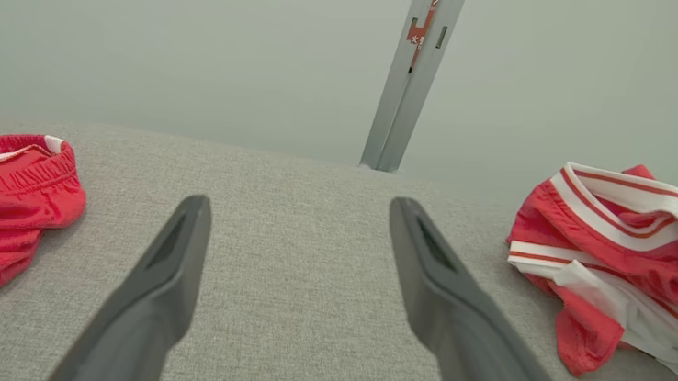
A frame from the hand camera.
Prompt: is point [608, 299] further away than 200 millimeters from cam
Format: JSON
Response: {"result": true}

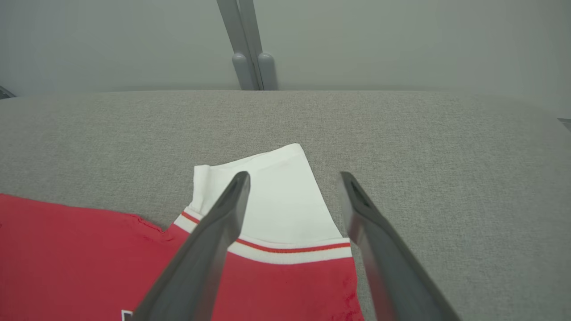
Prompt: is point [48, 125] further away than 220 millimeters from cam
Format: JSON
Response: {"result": true}

